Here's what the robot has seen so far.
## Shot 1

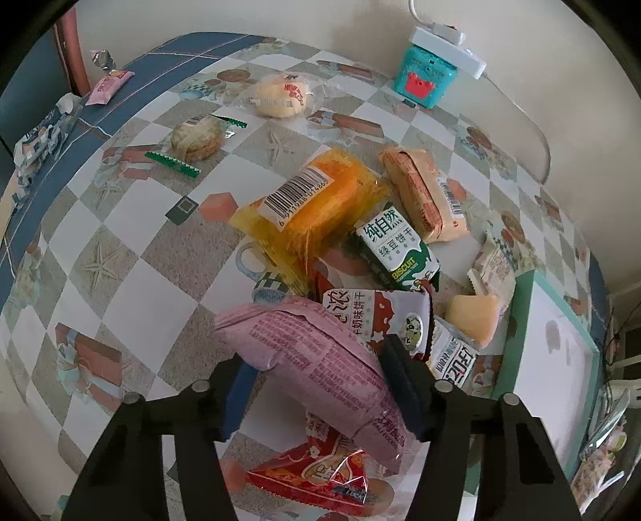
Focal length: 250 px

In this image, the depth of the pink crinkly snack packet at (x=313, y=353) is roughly 9.9 cm.
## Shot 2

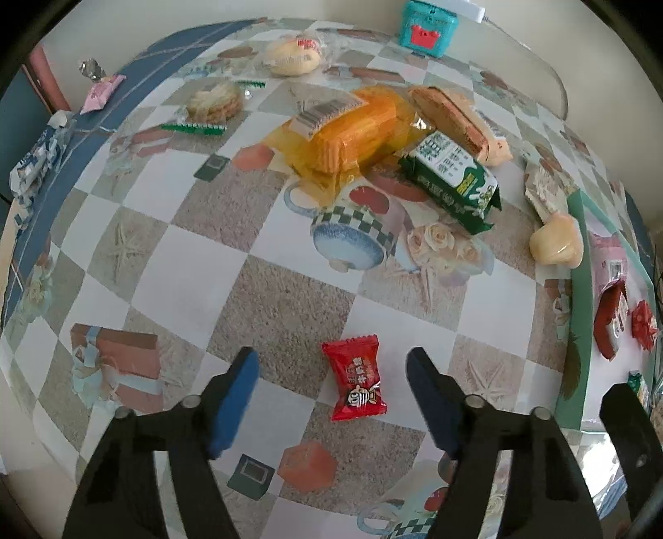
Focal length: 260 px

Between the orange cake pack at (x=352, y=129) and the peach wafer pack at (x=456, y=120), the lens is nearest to the orange cake pack.
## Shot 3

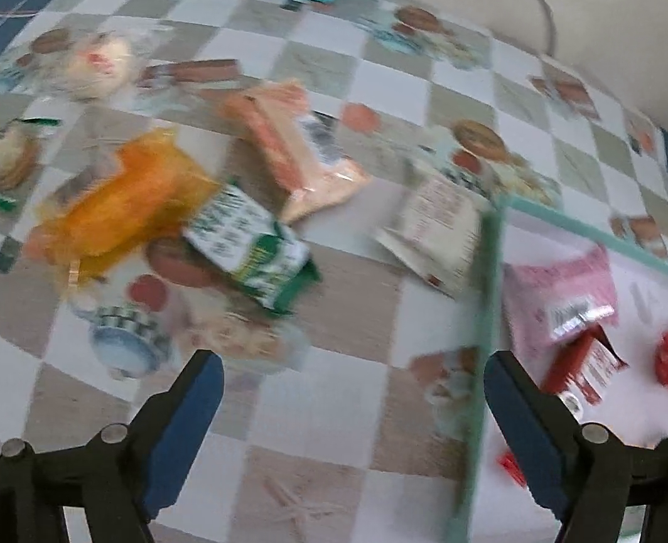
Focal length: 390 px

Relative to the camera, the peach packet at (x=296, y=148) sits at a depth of 21.8 cm.
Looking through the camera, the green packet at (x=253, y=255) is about 20.0 cm away.
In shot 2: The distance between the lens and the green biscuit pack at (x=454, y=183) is 13.9 cm.
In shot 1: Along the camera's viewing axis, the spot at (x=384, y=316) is 13.7 cm out.
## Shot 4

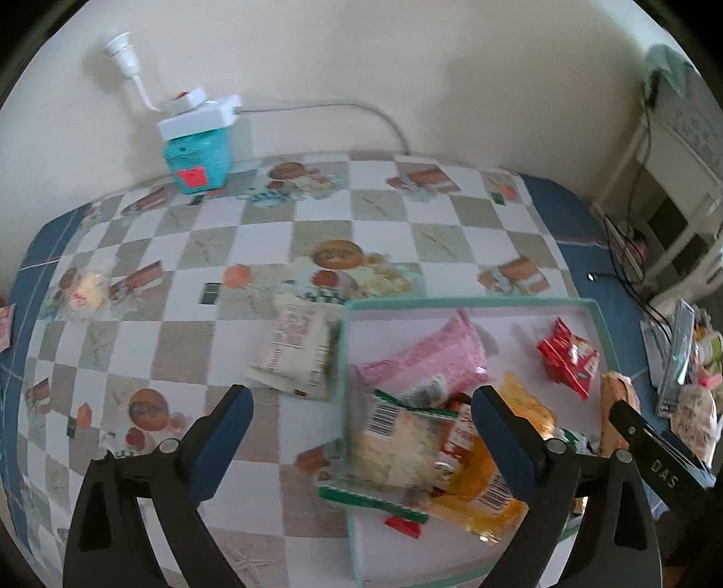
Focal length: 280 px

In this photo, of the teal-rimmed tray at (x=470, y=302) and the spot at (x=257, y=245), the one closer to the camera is the teal-rimmed tray at (x=470, y=302).
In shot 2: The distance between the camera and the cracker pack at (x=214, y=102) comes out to 15.4 cm.
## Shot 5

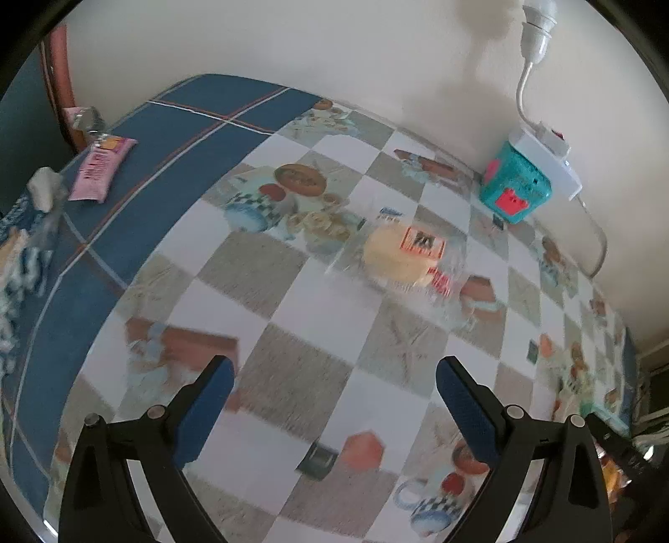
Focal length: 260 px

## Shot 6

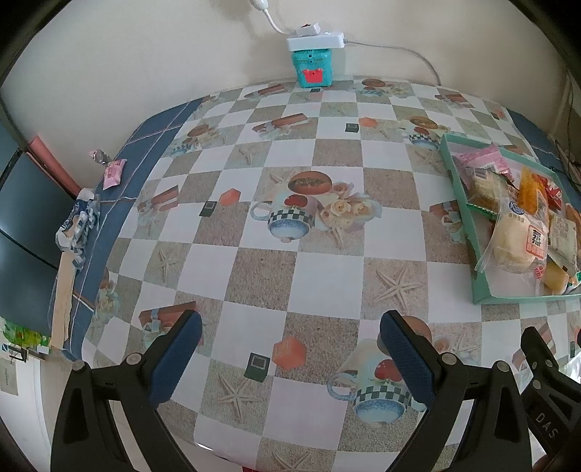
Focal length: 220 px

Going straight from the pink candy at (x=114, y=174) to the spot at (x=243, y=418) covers 52.6 cm.
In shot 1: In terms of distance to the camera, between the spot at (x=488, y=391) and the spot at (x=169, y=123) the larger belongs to the spot at (x=169, y=123).
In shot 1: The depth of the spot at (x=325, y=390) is 9.3 cm.
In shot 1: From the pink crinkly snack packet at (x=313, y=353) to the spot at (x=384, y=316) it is 5.6 cm.
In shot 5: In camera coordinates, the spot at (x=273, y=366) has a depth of 16.2 cm.
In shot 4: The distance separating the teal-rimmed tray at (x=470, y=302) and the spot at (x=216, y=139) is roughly 36.3 cm.
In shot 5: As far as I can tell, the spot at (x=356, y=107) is 32.0 cm from the camera.
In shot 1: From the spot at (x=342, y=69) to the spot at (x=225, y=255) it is 35.5 cm.
